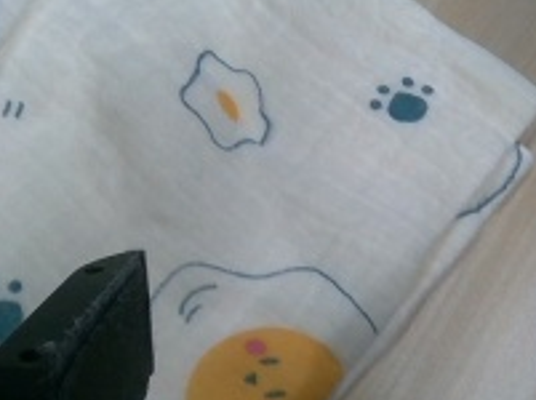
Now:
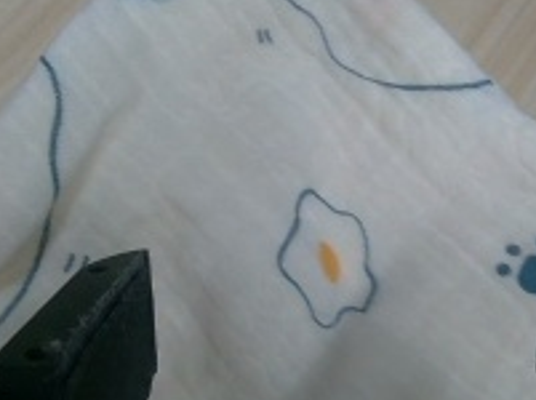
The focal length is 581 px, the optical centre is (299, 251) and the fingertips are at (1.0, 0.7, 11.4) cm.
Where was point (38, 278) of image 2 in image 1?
out of view
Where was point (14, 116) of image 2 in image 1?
out of view
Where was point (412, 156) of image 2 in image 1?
[294, 23]
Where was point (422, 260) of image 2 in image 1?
[308, 101]
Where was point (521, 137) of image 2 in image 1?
[382, 1]
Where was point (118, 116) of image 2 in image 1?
out of view
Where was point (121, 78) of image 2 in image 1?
out of view
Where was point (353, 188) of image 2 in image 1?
[247, 51]
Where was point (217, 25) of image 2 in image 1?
out of view
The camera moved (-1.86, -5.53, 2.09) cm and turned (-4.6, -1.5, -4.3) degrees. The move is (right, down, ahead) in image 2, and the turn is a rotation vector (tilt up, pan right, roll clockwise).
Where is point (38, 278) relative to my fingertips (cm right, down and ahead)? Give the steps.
Same point in image 1: out of view, so can't triangulate
Depth by eye ≈ 13.2 cm
Right of the camera = (x − centre x) × depth / focal length = (38 − 299) × 13.2 / 581 = -5.9 cm
Down from the camera = (y − centre y) × depth / focal length = (278 − 251) × 13.2 / 581 = 0.6 cm
From the fingertips = (right, down, depth) − fingertips = (-5.9, 0.6, 13.2) − (1.0, 0.7, 11.4) = (-6.9, -0.1, 1.8) cm
If I closed now, would that point be between the fingertips? no
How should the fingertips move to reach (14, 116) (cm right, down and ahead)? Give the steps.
Same point in image 1: out of view, so can't triangulate
Depth by eye ≈ 13.9 cm
Right of the camera = (x − centre x) × depth / focal length = (14 − 299) × 13.9 / 581 = -6.8 cm
Down from the camera = (y − centre y) × depth / focal length = (116 − 251) × 13.9 / 581 = -3.2 cm
From the fingertips = (right, down, depth) − fingertips = (-6.8, -3.2, 13.9) − (1.0, 0.7, 11.4) = (-7.8, -3.9, 2.5) cm
If I closed now, would that point be between the fingertips? no
